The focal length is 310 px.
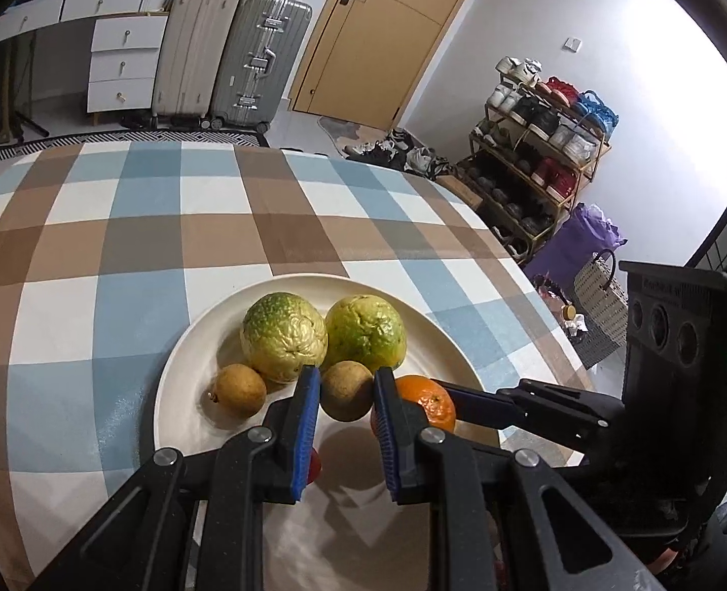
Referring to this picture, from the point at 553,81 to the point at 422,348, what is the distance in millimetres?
1972

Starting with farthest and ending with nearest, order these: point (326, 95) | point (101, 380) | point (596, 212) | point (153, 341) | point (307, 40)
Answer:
point (326, 95)
point (307, 40)
point (596, 212)
point (153, 341)
point (101, 380)

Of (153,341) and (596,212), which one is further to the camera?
(596,212)

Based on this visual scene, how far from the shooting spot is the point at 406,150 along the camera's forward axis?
2309mm

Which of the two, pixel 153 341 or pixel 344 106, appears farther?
pixel 344 106

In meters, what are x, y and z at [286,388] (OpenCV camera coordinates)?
(-0.047, 0.057, 0.180)

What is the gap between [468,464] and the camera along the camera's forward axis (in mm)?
62

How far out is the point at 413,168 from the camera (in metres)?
2.180

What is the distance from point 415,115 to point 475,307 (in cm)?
287.4

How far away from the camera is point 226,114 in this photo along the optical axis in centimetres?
135.2

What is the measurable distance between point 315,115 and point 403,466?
2710 millimetres

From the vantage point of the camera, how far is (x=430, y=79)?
241.2 cm

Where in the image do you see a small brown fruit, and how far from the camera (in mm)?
[241,390], 151 mm

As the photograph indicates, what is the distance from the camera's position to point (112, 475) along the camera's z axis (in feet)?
0.352

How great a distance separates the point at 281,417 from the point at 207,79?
1.729m

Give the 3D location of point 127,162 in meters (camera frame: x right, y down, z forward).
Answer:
(-0.278, -0.160, 0.266)

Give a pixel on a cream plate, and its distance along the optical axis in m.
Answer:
(187,352), 0.155 m

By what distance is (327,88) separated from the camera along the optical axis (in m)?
2.127

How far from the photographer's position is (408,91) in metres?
2.464
